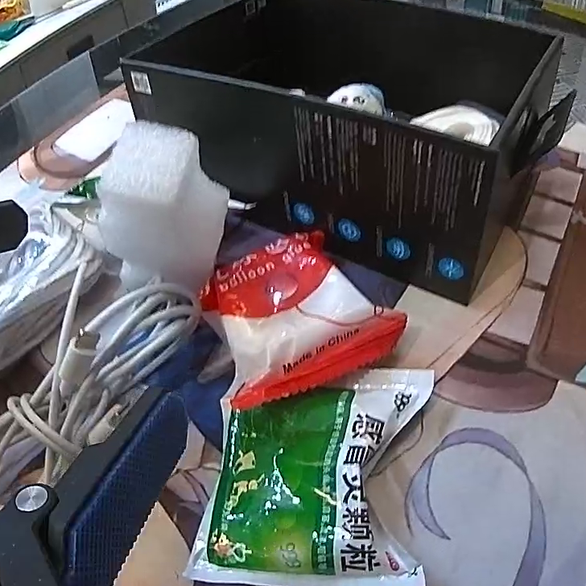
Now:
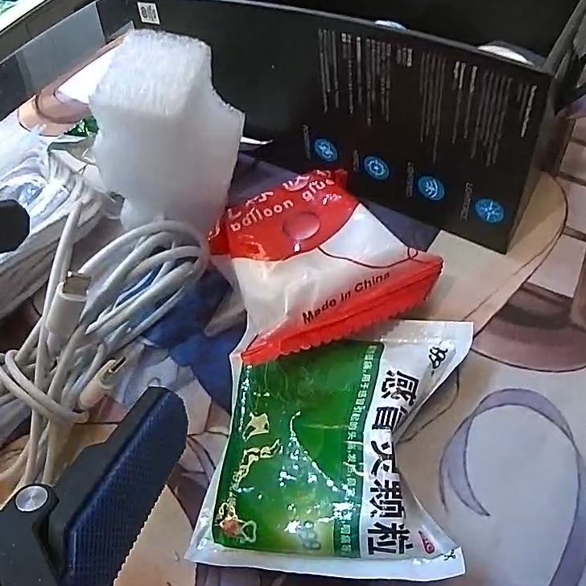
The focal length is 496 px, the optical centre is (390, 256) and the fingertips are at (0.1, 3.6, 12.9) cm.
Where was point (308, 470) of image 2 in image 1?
[289, 500]
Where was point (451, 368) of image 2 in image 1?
[414, 411]
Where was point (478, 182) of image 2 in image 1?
[439, 243]
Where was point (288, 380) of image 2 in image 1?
[272, 422]
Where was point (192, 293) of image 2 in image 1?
[186, 345]
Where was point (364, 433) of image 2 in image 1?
[336, 468]
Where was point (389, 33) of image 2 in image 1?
[356, 113]
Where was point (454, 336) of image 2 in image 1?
[417, 383]
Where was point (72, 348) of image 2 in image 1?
[82, 394]
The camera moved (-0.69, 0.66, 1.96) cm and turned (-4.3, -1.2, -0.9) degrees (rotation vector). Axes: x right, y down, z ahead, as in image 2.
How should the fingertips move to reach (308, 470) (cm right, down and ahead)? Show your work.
Match in image 1: (289, 500)
Lens distortion: too large to triangulate
Estimated depth ~ 11.3 cm
Right of the camera ~ -2.0 cm
Down from the camera ~ 5.3 cm
From the fingertips = (right, down, depth) - fingertips = (-2.0, 5.3, 11.3) - (0.1, 3.6, 12.9) = (-2.1, 1.7, -1.6) cm
Between the fingers? maybe
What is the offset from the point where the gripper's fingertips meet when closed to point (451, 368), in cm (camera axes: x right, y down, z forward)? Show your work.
Match in image 1: (414, 411)
Lens distortion: small
With the camera's turn undone = (414, 411) rotated by (4.3, 1.2, 0.9) degrees = (422, 372)
Shift in x = 422 - 451 = -29 px
Pixels from centre = 422 - 390 = 32 px
Depth = (focal length * move right - pixels from centre * move ahead) / shift = (496 * (-0.69) - 32 * 1.96) / (-29) = (-342.24 - 62.72) / (-29) = -404.96 / (-29) = 14.0 cm
Right of the camera = (x - centre x) * depth / focal length = (451 - 390) * 14.0 / 496 = 1.7 cm
Down from the camera = (y - centre y) * depth / focal length = (368 - 256) * 14.0 / 496 = 3.2 cm
From the fingertips = (right, down, depth) - fingertips = (1.7, 3.2, 14.0) - (0.1, 3.6, 12.9) = (1.6, -0.4, 1.1) cm
Between the fingers? maybe
